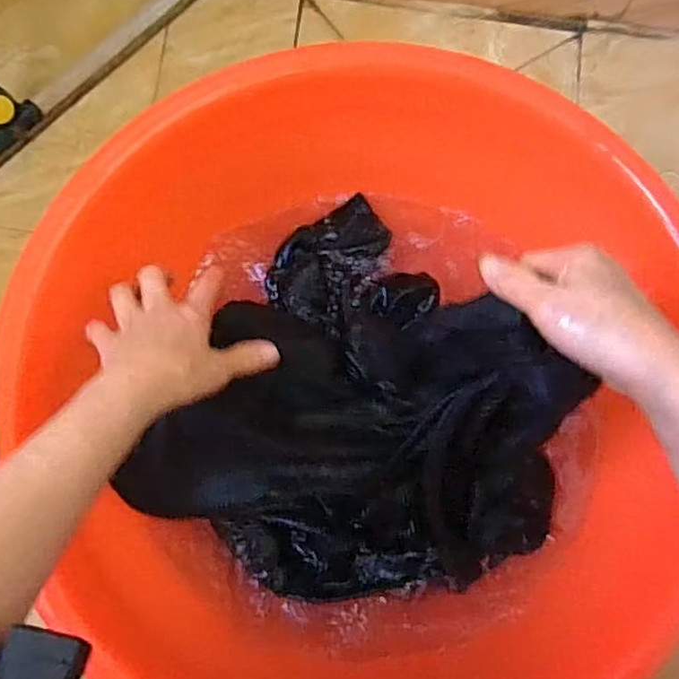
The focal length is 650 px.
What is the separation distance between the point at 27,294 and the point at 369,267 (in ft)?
0.924

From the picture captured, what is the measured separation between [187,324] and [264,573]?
23.3cm

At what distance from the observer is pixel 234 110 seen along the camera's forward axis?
1.770 ft

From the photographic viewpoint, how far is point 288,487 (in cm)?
54.2

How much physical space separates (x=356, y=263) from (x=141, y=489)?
0.272 m

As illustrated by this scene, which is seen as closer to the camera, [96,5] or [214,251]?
[214,251]

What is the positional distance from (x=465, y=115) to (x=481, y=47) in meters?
0.202

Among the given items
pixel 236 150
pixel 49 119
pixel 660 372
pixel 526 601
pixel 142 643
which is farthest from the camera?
pixel 49 119

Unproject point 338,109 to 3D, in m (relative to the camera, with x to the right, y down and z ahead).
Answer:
(0.000, -0.191, 0.570)

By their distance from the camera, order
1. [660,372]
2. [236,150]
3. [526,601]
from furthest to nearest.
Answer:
[236,150] → [526,601] → [660,372]

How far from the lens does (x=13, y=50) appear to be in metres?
0.701

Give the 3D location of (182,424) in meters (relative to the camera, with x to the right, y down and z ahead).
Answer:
(-0.123, 0.069, 0.508)

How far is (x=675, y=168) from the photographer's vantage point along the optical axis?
683 mm

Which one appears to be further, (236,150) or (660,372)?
(236,150)

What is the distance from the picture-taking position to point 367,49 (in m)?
0.539

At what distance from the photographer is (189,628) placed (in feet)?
1.568

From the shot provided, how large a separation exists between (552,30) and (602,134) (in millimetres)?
274

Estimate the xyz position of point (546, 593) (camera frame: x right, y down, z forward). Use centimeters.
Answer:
(17.0, 20.8, 50.6)

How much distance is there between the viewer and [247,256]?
0.613m

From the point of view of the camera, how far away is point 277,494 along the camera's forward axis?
541 mm

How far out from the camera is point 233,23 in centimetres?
72.1

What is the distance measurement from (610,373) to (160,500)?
352 mm

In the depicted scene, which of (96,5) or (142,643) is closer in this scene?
(142,643)
